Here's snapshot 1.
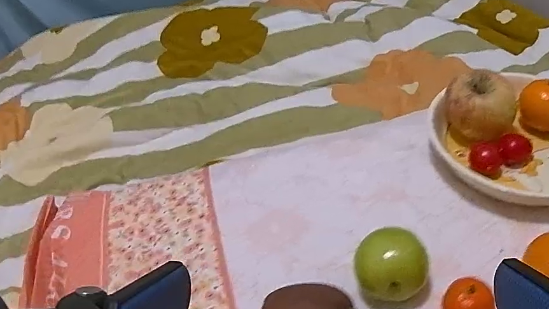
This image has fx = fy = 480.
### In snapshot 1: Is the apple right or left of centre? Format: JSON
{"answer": "right"}

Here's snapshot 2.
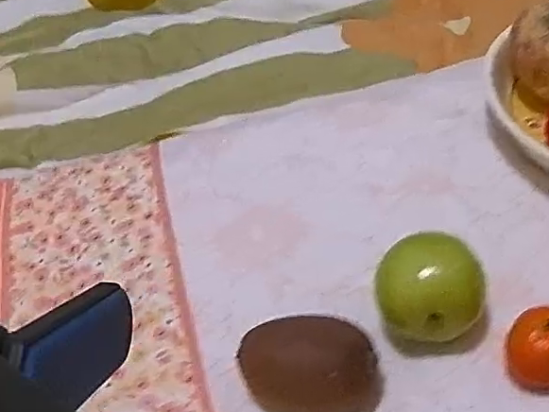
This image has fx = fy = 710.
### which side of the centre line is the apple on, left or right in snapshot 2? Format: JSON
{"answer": "right"}

